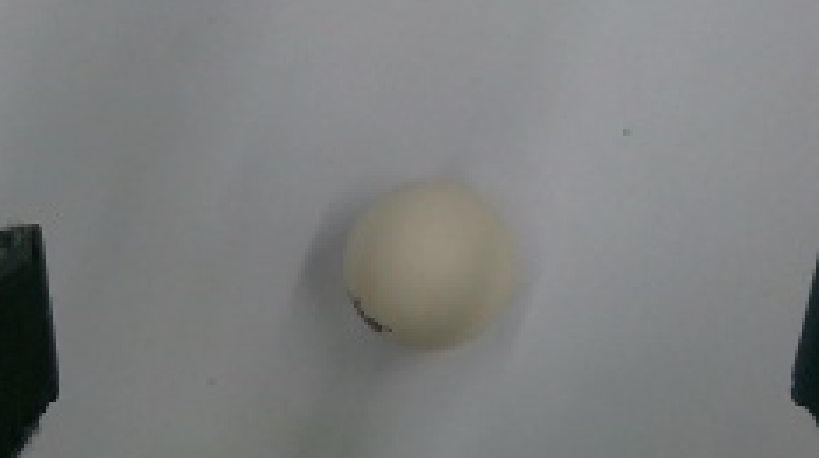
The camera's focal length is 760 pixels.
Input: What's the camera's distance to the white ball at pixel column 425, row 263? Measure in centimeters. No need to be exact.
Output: 17
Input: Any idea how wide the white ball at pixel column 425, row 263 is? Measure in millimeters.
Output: 38
